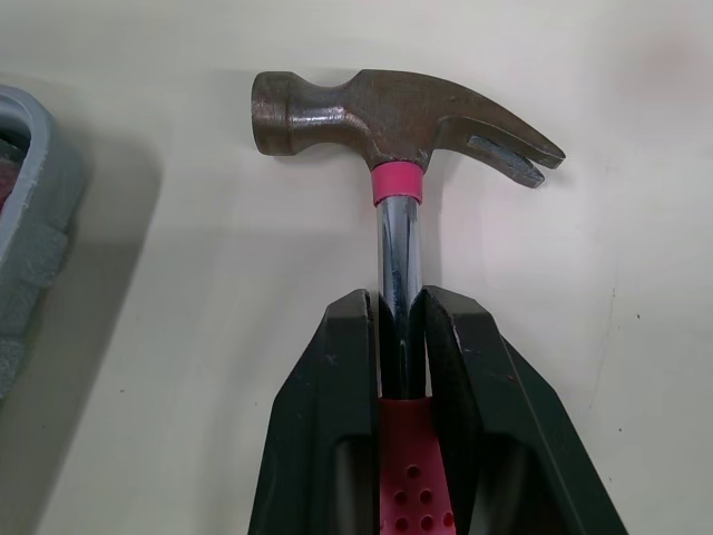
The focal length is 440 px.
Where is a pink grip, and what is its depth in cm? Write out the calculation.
Pixel: (397, 177)
Edges: (372, 183), (421, 182)
Size in pixels = sqrt((421 - 372)^2 + (183 - 182)^2) = 49 px
Actual size ≈ 1.1 cm
Distance = focal length * actual size / size in pixels = 440 * 1.1 / 49 = 9.9 cm
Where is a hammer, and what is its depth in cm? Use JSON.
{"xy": [394, 116], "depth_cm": 10.2}
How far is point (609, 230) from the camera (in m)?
0.11
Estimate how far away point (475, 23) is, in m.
0.12
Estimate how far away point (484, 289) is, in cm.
10.4
